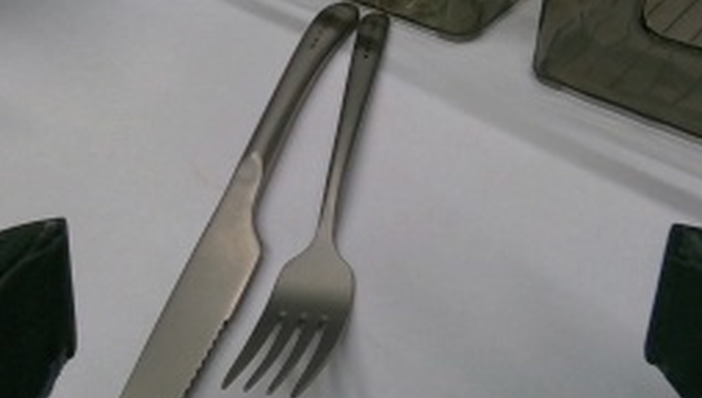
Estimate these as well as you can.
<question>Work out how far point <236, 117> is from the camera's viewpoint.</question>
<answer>231 millimeters.</answer>
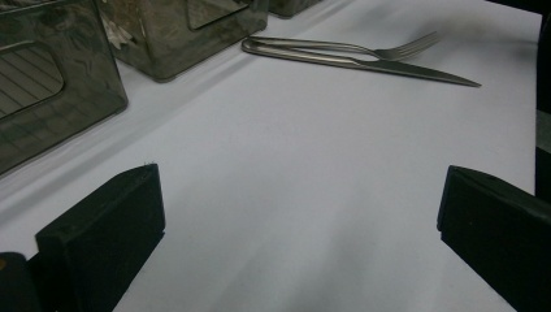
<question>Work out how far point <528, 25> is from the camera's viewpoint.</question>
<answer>391 millimeters.</answer>
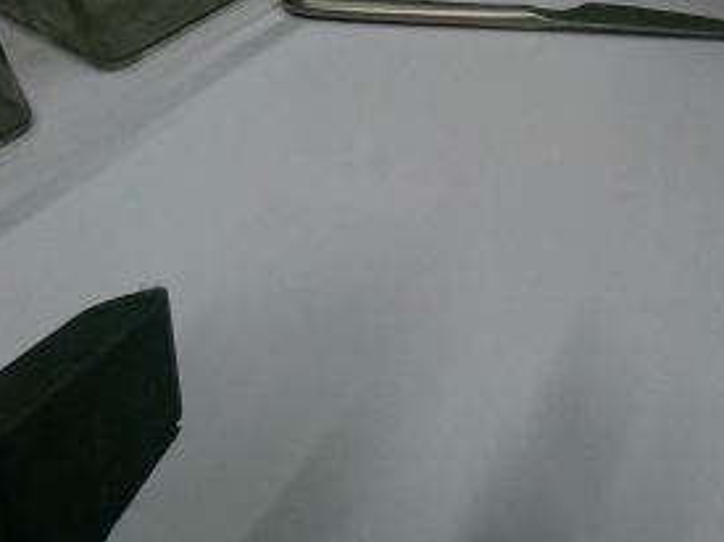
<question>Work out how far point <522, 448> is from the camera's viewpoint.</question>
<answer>134 millimeters.</answer>
